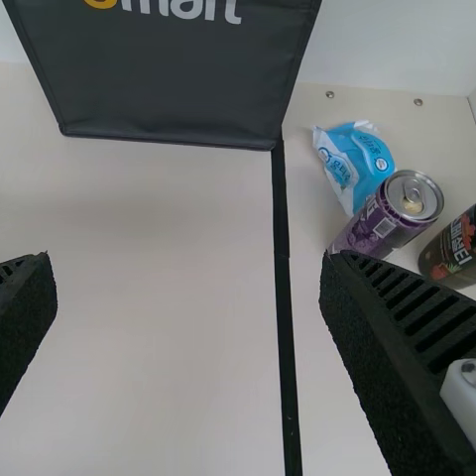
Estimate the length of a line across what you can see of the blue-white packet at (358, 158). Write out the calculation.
Real span ~ 8.0 cm
Edge pixels: (326, 175), (384, 145)
Apparent span = sqrt((384 - 326)**2 + (175 - 145)**2) = 65 px
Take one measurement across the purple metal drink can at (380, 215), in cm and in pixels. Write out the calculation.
Real span ~ 5.2 cm
Edge pixels: (366, 201), (407, 242)
Apparent span = sqrt((407 - 366)**2 + (242 - 201)**2) = 58 px
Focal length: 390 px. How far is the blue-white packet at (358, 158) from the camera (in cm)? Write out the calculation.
Depth = focal length * real span / apparent span = 390 * 8.0 / 65 = 48.0 cm
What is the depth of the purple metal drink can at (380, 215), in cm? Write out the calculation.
Depth = focal length * real span / apparent span = 390 * 5.2 / 58 = 35.0 cm
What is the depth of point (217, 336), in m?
0.43
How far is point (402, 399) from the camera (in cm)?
6.8
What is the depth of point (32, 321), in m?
0.10
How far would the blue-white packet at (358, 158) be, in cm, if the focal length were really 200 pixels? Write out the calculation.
Depth = focal length * real span / apparent span = 200 * 8.0 / 65 = 24.6 cm
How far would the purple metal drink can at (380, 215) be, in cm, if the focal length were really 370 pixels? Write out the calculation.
Depth = focal length * real span / apparent span = 370 * 5.2 / 58 = 33.2 cm
